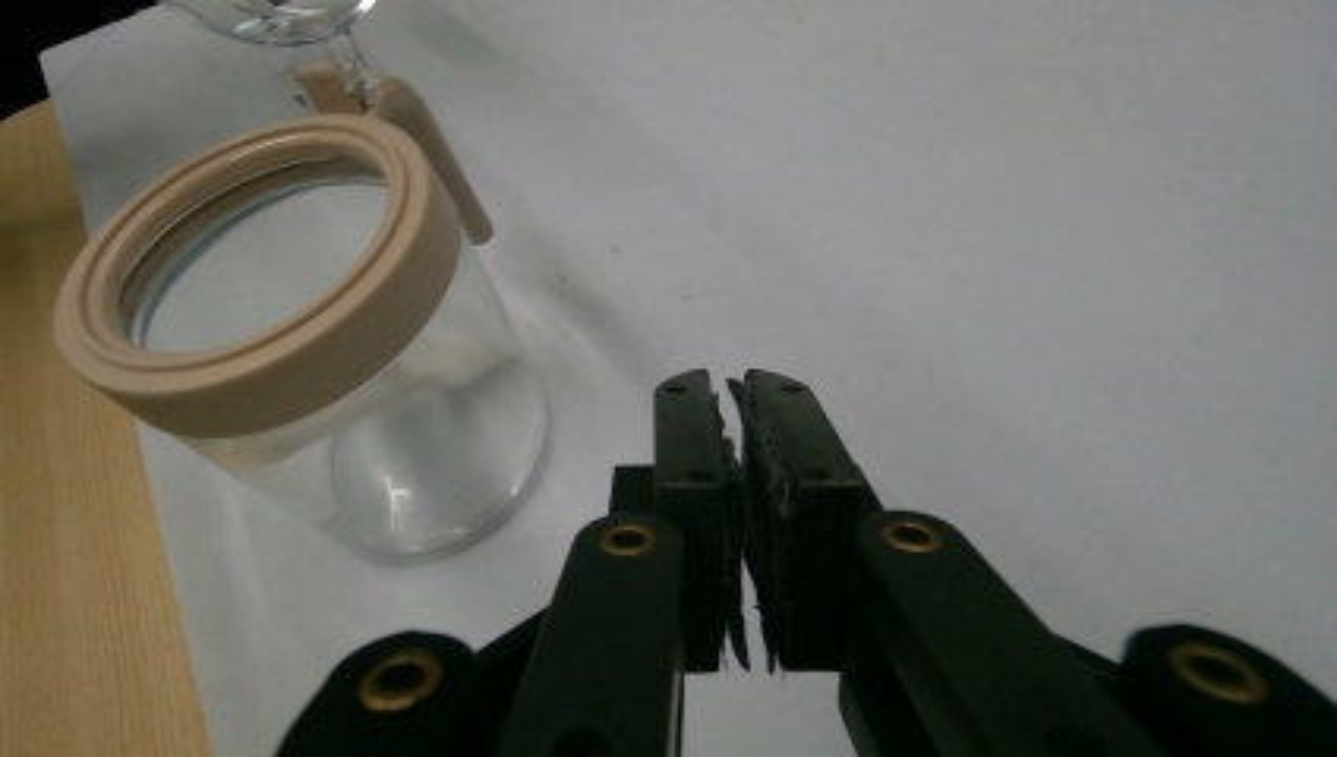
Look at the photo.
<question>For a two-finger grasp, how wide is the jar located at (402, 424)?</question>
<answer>Approx. 8.0 centimetres.</answer>
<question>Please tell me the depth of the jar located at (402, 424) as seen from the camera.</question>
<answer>Approx. 15.8 centimetres.</answer>
